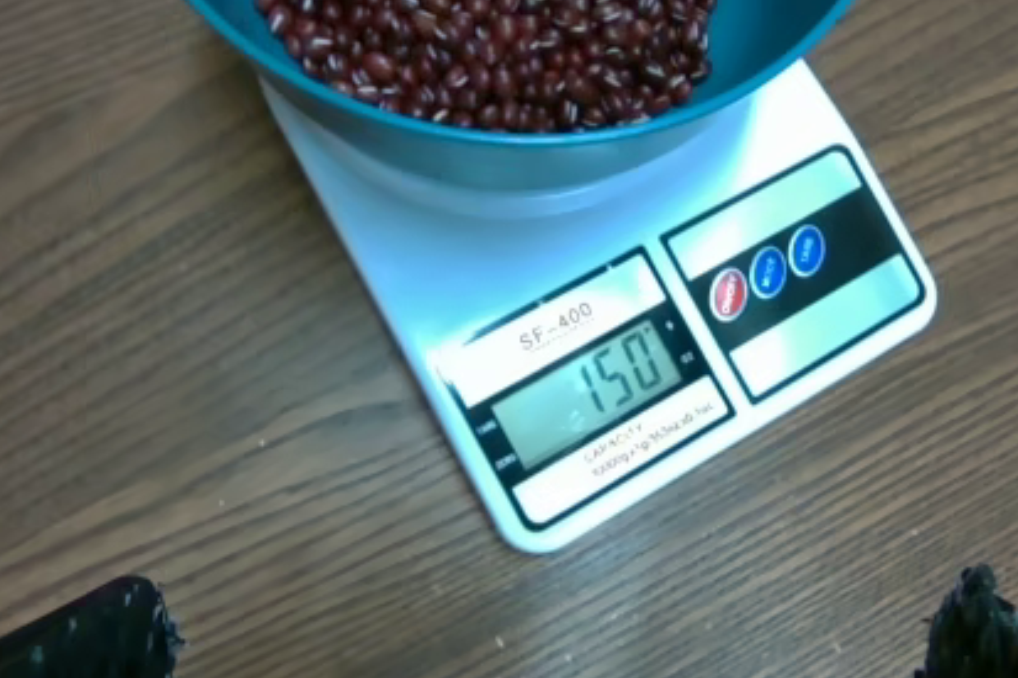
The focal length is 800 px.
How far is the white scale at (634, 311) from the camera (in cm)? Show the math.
Physical size ~ 14.9 cm
Edges: (392, 328), (824, 96)
Size in pixels = sqrt((824 - 392)**2 + (328 - 96)**2) = 490 px
Distance = focal length * physical size / size in pixels = 800 * 14.9 / 490 = 24.3 cm
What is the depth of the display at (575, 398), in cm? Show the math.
Physical size ~ 5.2 cm
Edges: (508, 436), (667, 348)
Size in pixels = sqrt((667 - 508)**2 + (436 - 348)**2) = 182 px
Distance = focal length * physical size / size in pixels = 800 * 5.2 / 182 = 22.9 cm
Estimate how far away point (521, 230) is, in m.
0.226
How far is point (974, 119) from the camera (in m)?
0.279
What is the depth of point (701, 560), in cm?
23.4
